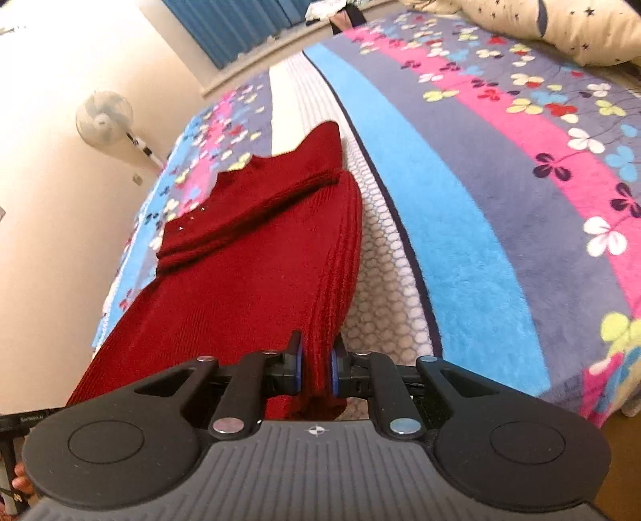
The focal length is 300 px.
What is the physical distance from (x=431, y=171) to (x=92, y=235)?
75.87 inches

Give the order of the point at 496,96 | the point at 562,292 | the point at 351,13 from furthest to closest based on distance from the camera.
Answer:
the point at 351,13 → the point at 496,96 → the point at 562,292

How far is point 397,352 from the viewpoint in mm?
301

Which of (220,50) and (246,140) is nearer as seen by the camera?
(246,140)

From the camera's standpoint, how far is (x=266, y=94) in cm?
106.5

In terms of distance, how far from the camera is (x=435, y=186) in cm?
39.7

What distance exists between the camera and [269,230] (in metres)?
0.495

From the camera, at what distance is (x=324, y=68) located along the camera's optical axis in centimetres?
96.1

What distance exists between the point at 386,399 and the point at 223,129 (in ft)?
3.925

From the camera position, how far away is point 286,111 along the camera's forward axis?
83.8 centimetres

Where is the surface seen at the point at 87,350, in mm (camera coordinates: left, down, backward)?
(1238, 441, -1224)

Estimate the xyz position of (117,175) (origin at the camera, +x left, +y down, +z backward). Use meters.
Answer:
(1.506, -0.704, -1.828)

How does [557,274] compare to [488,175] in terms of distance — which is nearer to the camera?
[557,274]

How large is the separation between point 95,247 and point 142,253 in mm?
1149

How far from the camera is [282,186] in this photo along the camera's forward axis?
518 millimetres

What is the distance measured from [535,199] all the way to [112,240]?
211.8 centimetres

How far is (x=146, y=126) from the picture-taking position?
1.867 m

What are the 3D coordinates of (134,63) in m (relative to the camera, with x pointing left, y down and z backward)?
(1.312, -1.476, -1.475)

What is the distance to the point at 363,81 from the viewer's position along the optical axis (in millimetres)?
735

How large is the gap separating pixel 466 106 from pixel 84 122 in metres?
2.265

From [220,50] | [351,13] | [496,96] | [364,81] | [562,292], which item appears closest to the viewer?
[562,292]

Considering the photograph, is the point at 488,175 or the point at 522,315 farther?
the point at 488,175

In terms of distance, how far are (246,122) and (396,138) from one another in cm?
66.6
